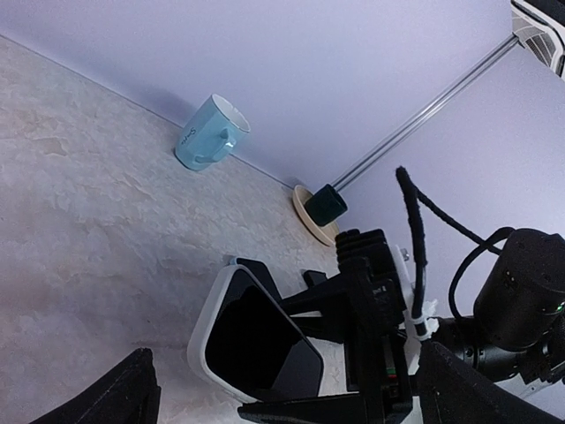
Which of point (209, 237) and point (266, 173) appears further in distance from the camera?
point (266, 173)

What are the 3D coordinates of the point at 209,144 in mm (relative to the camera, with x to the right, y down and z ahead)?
(-110, -102, 450)

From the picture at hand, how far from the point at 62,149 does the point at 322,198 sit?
629mm

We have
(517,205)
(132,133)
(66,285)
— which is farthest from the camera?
(517,205)

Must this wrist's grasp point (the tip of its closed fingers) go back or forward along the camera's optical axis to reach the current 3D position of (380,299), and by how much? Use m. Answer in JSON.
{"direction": "forward", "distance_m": 0.042}

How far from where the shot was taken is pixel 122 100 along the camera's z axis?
17.64 inches

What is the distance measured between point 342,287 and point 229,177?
0.425 meters

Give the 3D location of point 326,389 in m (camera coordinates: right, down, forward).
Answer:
(0.059, 0.245, 0.384)

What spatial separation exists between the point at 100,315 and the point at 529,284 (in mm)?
302

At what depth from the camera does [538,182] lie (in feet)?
2.188

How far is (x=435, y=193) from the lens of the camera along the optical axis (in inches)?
33.27

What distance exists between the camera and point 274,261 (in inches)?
20.45

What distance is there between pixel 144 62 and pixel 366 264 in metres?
0.508

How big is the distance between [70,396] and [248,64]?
57.8 centimetres

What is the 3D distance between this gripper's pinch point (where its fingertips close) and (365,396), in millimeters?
86

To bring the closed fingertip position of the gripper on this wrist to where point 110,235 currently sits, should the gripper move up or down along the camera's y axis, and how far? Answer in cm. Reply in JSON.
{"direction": "up", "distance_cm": 2.8}

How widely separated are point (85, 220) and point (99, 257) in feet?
0.138

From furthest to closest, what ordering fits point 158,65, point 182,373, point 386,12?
point 386,12
point 158,65
point 182,373

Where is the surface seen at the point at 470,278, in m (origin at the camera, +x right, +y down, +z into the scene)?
(0.505, 0.178, 0.724)

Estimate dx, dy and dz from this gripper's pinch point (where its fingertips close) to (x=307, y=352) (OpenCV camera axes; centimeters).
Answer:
(1.7, 5.7, 13.0)

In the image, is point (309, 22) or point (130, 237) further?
point (309, 22)

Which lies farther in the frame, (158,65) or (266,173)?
(266,173)

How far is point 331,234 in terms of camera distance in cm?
84.5

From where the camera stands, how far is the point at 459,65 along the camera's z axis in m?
0.795

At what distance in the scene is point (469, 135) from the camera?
0.818m

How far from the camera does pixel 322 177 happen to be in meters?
0.968

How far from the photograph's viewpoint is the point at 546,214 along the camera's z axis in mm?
638
